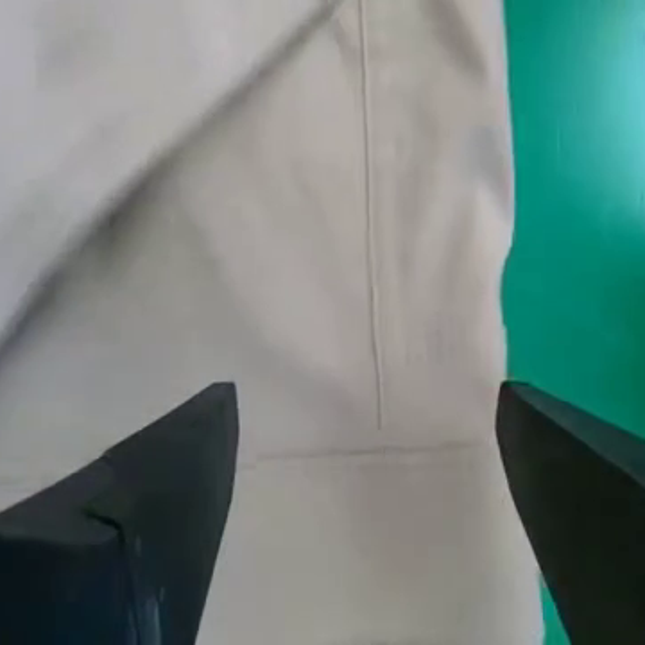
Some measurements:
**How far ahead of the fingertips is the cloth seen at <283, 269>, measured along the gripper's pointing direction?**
around 4.8 centimeters

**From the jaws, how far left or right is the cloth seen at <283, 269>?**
left 1.8 centimeters

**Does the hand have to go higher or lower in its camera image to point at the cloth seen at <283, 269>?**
up

